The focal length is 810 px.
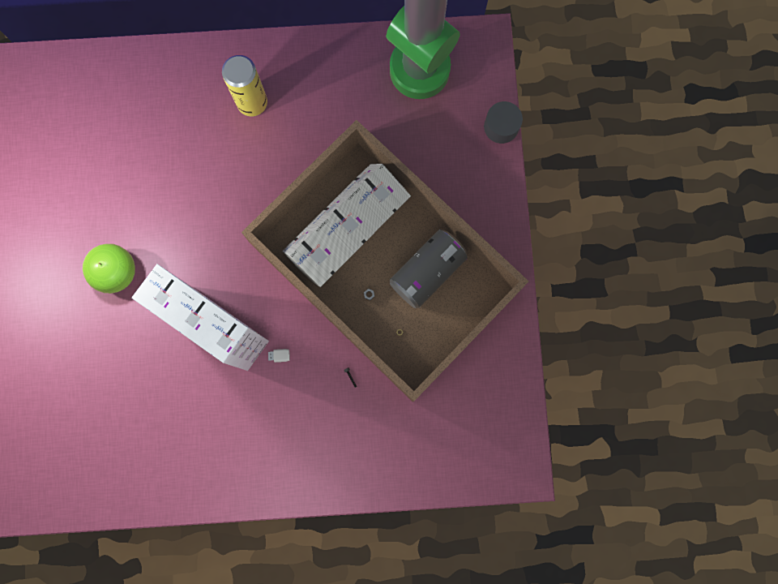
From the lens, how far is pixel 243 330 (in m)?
1.137

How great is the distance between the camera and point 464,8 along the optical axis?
1.763m

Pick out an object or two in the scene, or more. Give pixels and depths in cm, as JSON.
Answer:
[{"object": "cylinder", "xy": [502, 122], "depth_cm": 135.6}]

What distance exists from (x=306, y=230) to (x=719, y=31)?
141.6 cm

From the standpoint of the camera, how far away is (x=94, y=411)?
132.1 cm

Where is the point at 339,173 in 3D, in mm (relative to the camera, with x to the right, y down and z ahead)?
(-84, -201, 1379)

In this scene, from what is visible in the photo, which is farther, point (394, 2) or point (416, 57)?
point (394, 2)

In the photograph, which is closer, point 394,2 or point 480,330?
point 480,330

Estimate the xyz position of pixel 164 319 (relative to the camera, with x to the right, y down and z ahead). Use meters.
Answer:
(-0.313, 0.039, 1.138)

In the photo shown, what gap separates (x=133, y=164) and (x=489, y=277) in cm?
63.1

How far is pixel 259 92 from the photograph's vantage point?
1.326 m

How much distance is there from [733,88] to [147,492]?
1.731m

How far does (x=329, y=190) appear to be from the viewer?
1.374 metres

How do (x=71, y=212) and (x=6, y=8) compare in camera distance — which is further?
(x=6, y=8)

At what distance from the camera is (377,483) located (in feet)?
4.280

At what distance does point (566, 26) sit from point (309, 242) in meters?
1.213

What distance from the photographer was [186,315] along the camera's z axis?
3.738 feet

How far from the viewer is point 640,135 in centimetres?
208.8
